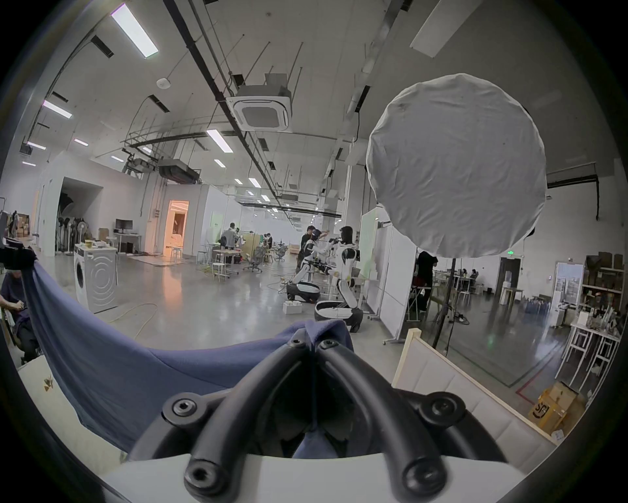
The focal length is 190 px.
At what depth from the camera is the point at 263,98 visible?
2.030m

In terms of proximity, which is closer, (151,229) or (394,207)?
(394,207)

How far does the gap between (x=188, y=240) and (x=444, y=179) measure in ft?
24.451

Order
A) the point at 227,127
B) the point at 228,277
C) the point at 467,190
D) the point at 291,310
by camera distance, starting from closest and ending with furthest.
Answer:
the point at 467,190 → the point at 291,310 → the point at 227,127 → the point at 228,277

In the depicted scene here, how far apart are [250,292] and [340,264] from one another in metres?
2.415

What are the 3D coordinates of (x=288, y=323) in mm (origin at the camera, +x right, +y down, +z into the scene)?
(-397, 1115, 2736)

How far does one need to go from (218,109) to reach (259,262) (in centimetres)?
503.2

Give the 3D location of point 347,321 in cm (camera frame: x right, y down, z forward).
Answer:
(47.0, 98.1, 248.2)

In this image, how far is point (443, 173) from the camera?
0.562 meters

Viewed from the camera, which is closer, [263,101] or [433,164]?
[433,164]

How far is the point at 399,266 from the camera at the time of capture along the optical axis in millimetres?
2680

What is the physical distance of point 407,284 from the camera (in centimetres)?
230.6

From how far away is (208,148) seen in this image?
5.487 metres

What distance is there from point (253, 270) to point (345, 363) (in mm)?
6706

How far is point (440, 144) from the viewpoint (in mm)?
503

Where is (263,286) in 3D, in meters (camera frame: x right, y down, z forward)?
(-1.323, 0.890, 4.678)

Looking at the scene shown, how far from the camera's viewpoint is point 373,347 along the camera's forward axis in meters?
2.156

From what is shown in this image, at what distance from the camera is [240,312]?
286.0cm

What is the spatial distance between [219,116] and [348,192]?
437.3 centimetres

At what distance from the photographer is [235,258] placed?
20.555 ft

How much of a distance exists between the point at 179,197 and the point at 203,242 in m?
2.119

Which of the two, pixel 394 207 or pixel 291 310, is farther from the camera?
pixel 291 310

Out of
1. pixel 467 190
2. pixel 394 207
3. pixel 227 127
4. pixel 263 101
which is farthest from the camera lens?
pixel 227 127
